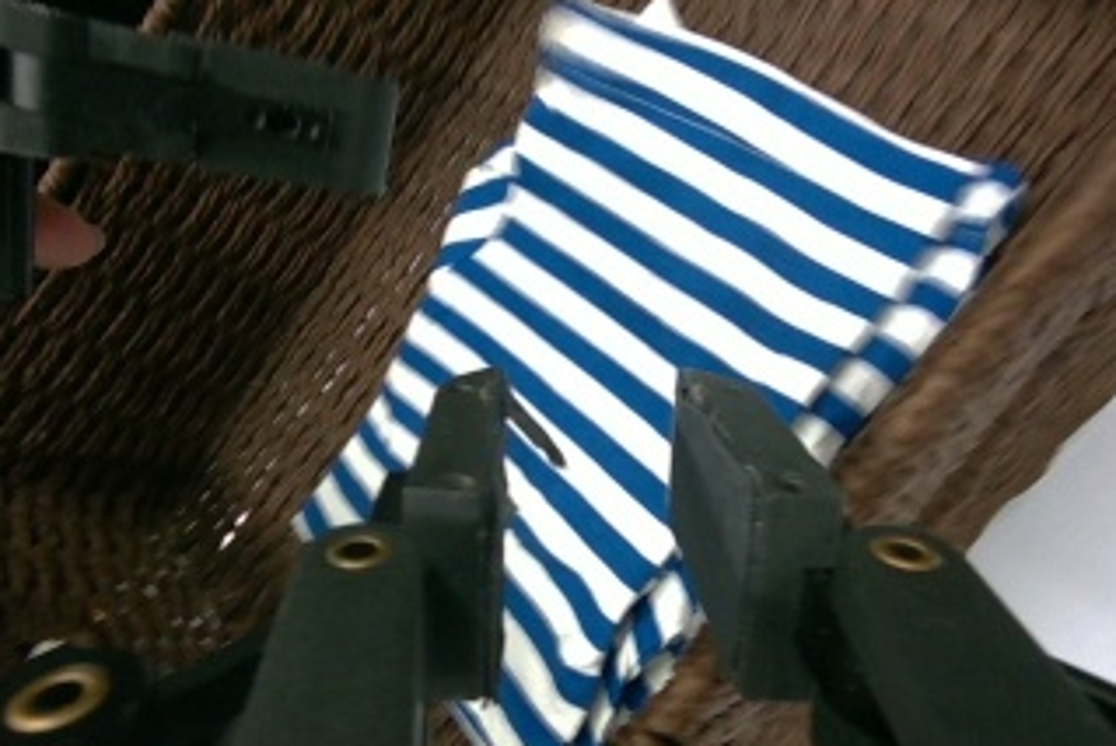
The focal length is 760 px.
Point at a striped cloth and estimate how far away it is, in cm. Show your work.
Position in the image: (701, 225)
Edges: (471, 733), (797, 81)
Apparent size = sqrt((797 - 471)^2 + (733 - 81)^2) = 729 px
Real size ≈ 20.7 cm
Distance from the camera = focal length * real size / apparent size = 760 * 20.7 / 729 = 21.6 cm
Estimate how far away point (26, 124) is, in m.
0.104
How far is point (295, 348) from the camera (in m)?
0.336
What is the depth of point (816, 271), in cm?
20.2
